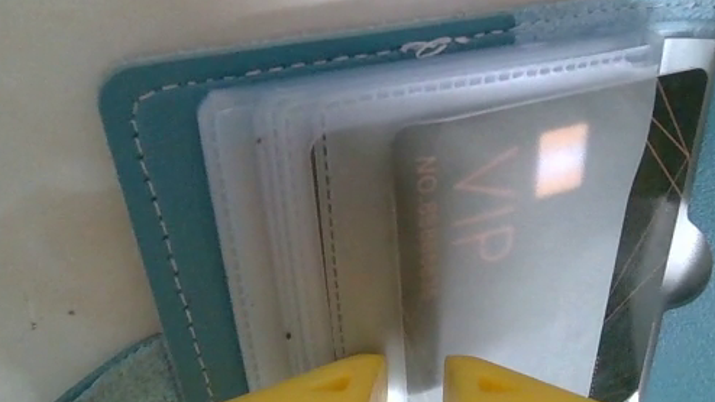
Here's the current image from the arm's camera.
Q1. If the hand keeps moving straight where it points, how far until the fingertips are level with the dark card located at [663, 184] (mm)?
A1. Around 16 mm.

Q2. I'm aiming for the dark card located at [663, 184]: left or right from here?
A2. Right.

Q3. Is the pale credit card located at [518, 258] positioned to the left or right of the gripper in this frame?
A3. Right.

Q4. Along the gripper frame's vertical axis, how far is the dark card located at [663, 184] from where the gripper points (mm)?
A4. 28 mm up.

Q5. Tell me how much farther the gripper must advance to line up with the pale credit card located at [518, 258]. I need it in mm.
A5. Around 7 mm.

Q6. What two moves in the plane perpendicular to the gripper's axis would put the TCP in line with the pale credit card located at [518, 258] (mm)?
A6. 17 mm to the right, 20 mm up.

